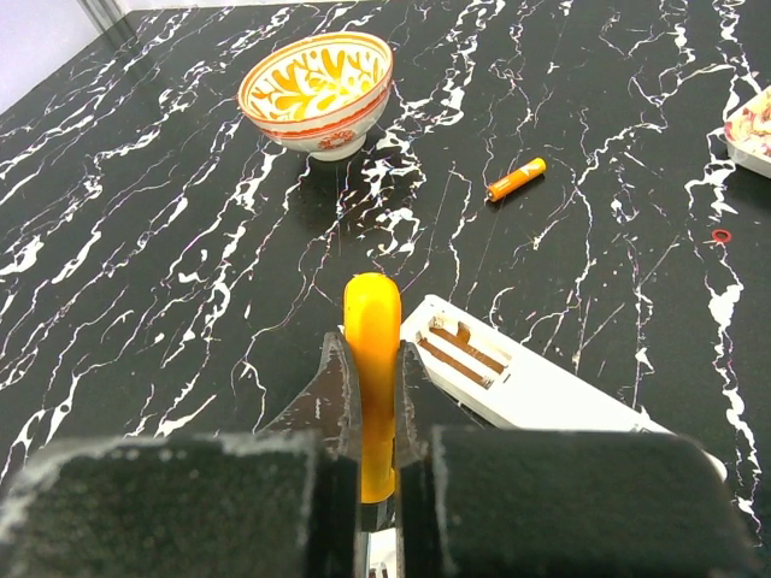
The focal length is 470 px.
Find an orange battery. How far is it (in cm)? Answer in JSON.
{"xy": [523, 175], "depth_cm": 30.7}
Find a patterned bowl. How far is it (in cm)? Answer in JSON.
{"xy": [319, 90], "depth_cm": 38.4}
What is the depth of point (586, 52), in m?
0.389
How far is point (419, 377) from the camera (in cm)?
10.8
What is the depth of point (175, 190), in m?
0.386
